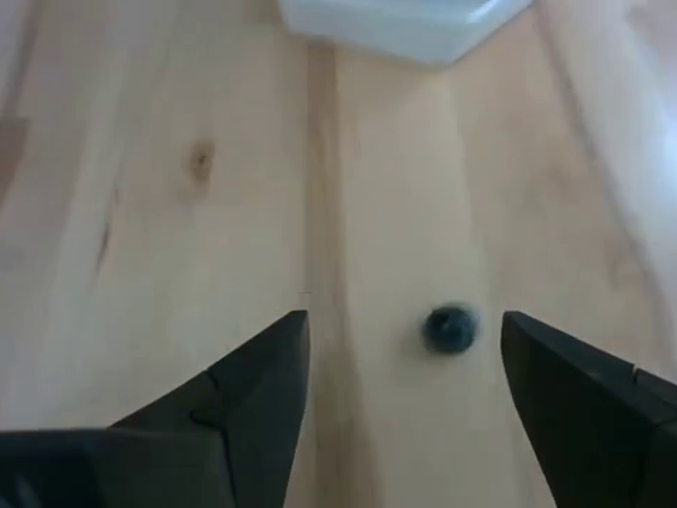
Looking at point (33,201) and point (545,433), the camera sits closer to point (545,433).
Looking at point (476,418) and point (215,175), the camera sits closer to point (476,418).
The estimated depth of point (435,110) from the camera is 17.4 centimeters.
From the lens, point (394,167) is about 16.3 centimeters away.
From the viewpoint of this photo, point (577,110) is 17.5 centimeters away.
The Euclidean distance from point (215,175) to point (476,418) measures 11.5 centimeters.
